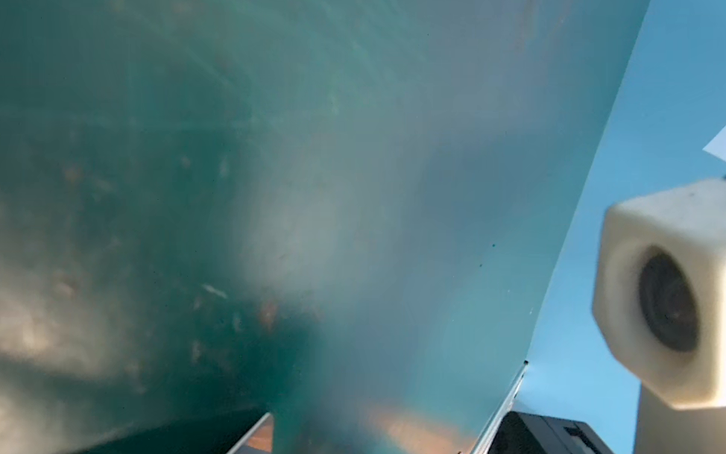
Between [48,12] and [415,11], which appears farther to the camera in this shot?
[415,11]

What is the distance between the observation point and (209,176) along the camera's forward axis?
0.06 metres

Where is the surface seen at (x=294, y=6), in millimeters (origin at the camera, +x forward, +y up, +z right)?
(67, 25, -9)

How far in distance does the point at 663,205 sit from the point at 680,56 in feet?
1.36

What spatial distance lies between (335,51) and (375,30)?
0.44 inches

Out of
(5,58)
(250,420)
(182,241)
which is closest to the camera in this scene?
(5,58)

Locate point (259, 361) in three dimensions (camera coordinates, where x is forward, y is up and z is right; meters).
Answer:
(0.083, -0.022, -0.018)

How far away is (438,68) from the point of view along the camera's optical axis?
11.3cm

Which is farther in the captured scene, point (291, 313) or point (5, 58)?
point (291, 313)

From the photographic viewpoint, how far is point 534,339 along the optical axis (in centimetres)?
57.9

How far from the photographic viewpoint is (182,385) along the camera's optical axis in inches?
2.69

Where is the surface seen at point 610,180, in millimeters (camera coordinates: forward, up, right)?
(502, 33, 213)

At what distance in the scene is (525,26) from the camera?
0.527 ft

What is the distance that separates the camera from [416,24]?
97 mm

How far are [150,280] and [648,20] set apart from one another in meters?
0.49

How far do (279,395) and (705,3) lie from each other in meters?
0.47

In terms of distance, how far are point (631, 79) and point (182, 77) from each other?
19.13 inches

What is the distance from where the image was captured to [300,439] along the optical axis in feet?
0.35

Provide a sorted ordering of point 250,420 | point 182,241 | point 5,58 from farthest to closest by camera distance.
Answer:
point 250,420
point 182,241
point 5,58

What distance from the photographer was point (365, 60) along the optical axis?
8.5 centimetres

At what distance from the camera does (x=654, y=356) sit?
0.332 feet
